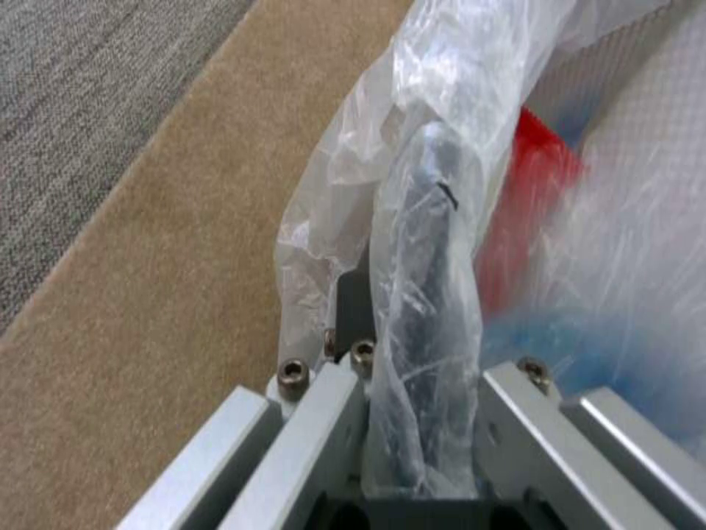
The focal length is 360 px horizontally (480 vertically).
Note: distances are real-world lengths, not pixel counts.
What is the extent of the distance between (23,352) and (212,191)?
7.61 inches

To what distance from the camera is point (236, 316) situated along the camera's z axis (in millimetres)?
362

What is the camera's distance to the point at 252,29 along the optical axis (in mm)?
497

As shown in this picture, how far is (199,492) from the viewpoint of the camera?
61mm

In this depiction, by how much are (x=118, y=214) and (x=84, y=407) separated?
0.139 m

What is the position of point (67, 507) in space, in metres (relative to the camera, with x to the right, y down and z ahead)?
(-0.217, 0.137, 0.272)

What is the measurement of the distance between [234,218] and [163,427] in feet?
0.562

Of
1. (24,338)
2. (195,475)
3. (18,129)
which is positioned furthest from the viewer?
(18,129)

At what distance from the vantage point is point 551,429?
0.235ft

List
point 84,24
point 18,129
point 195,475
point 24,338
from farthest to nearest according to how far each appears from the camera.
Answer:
point 84,24 > point 18,129 > point 24,338 > point 195,475

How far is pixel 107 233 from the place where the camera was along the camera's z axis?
34.3 cm

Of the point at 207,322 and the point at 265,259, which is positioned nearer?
the point at 207,322

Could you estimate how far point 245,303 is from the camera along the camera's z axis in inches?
14.55

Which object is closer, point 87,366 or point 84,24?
point 87,366

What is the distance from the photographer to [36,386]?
28.8cm

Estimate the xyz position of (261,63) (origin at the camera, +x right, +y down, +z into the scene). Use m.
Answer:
(-0.122, -0.206, 0.482)

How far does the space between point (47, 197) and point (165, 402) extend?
0.625 ft

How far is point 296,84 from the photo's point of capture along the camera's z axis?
1.614 feet

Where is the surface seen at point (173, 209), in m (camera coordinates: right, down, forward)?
(-0.187, -0.046, 0.374)

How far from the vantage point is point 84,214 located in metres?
0.348

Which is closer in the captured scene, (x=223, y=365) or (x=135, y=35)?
(x=223, y=365)

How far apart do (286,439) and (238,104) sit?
43.4 centimetres

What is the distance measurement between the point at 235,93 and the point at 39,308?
10.55 inches
